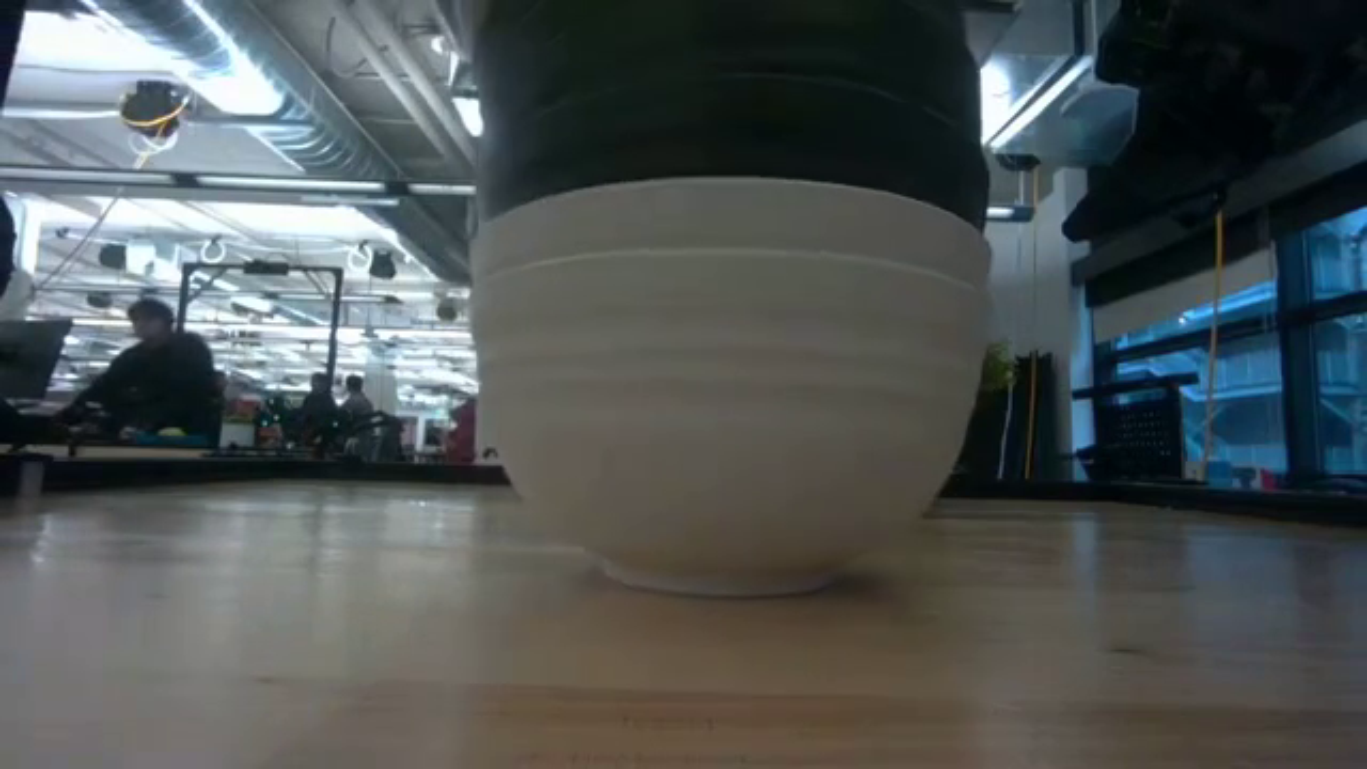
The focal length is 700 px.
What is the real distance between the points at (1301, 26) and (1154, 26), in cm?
10.0
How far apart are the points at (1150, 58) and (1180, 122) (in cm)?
6.5
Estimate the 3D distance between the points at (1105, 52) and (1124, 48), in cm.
1.3
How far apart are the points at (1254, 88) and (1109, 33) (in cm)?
7.8
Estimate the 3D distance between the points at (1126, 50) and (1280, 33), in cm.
11.5
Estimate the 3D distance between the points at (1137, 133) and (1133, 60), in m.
0.063
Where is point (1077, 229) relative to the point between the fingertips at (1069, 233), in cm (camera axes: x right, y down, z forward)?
0.0, -0.1, -0.8
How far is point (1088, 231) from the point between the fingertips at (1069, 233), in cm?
1.2
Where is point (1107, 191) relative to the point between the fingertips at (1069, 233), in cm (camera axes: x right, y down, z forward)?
1.2, -2.0, -1.7
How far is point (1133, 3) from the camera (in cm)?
37.6
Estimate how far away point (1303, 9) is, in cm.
34.3
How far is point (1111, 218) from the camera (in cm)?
38.0
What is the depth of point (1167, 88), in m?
0.406
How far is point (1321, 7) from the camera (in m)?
0.340
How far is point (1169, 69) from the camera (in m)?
0.390
